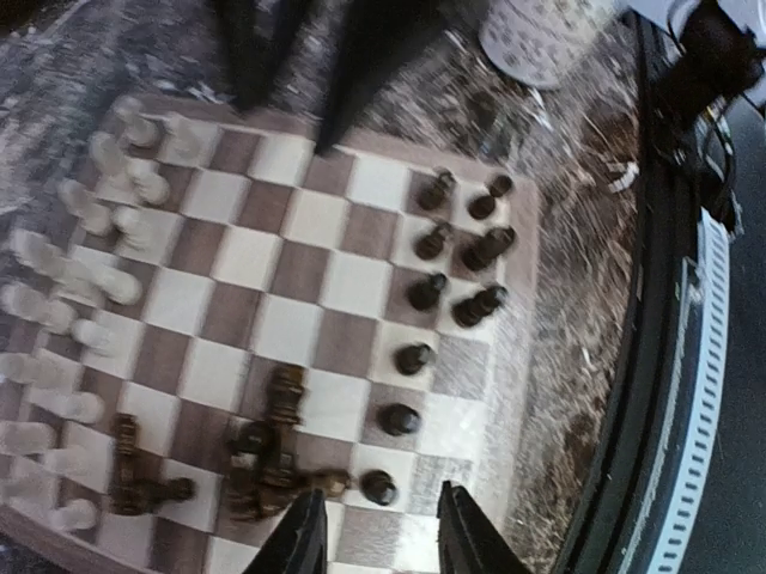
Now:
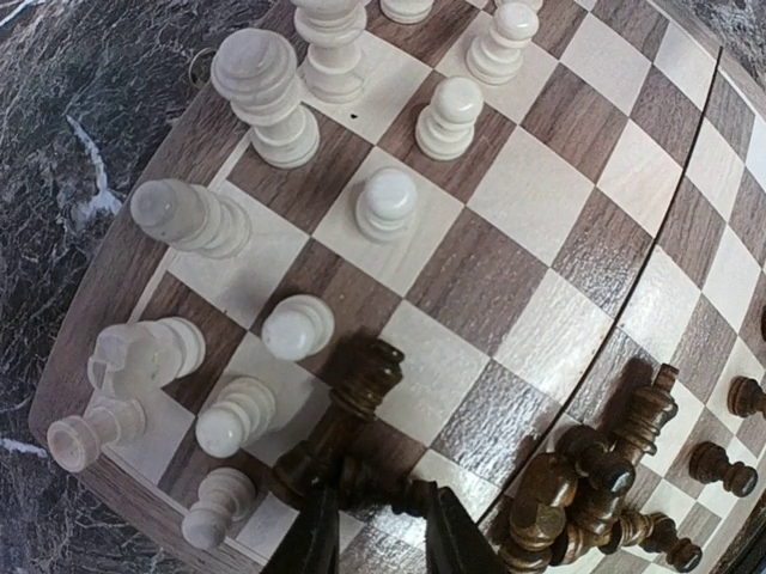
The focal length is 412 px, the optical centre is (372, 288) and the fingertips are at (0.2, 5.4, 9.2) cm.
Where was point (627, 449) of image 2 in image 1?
[278, 425]
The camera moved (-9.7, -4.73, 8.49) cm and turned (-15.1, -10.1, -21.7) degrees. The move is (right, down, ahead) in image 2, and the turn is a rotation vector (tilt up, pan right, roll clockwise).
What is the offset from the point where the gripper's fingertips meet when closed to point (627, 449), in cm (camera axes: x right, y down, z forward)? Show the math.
In image 1: (278, 425)
Lens distortion: too large to triangulate
Depth by eye ≈ 9.9 cm
Right of the camera ≈ 7.5 cm
Down from the camera ≈ 4.7 cm
From the fingertips = (right, down, depth) - fingertips = (7.5, 4.7, 9.9) - (0.2, 5.4, 9.2) = (7.3, -0.7, 0.7) cm
If I closed now, would that point be between the fingertips? no
